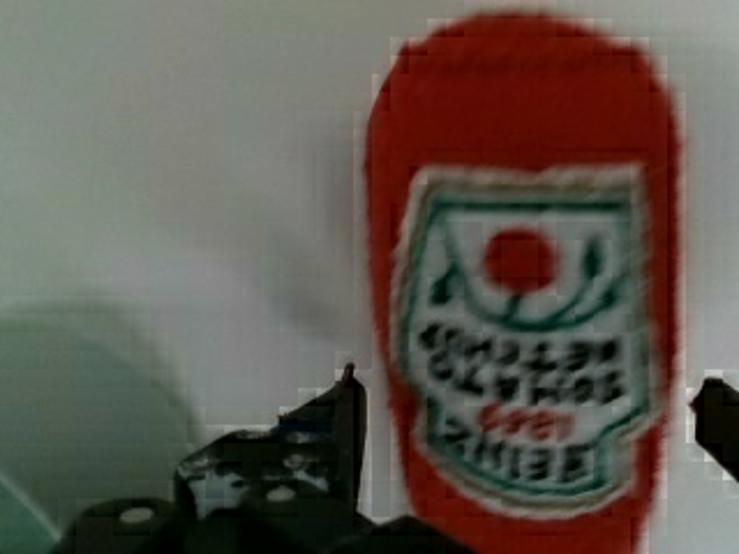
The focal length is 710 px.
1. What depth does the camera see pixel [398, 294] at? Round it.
16cm
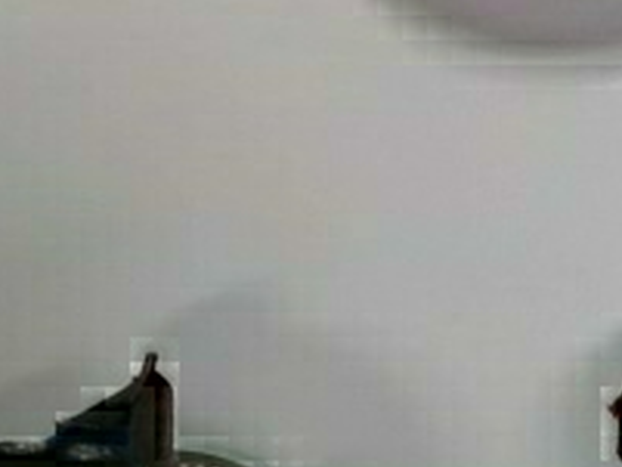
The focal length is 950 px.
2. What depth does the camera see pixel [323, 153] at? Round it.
44cm
